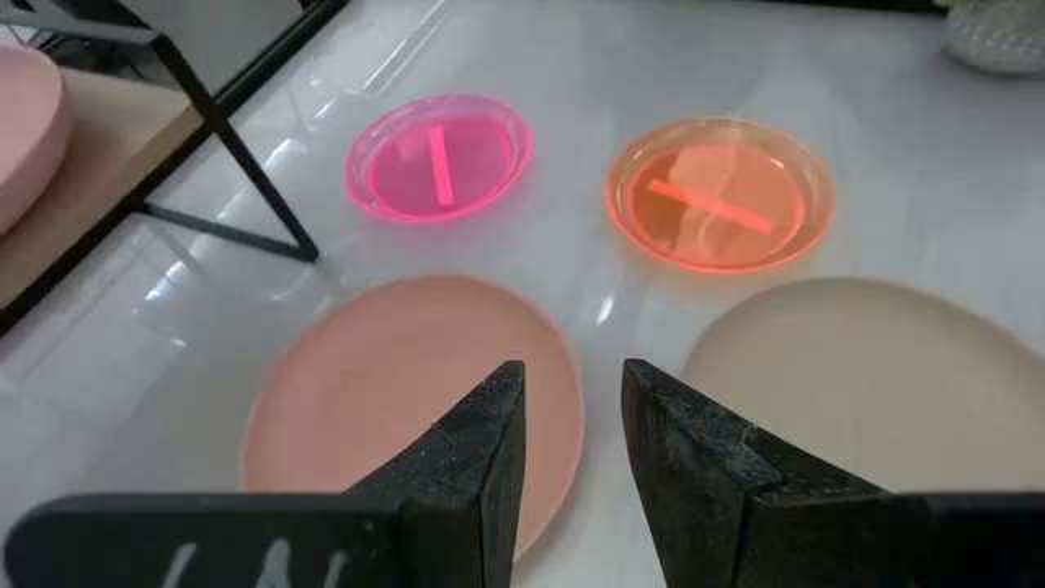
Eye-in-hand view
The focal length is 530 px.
- If this photo were printed on thin paper and viewed from the front, which side would the translucent orange plate at x=720, y=188 be on, right or left?
= right
- If I flick the translucent orange plate at x=720, y=188 sideways toward whichever left-or-right border of the image is farthest, does it go right or left?
= left
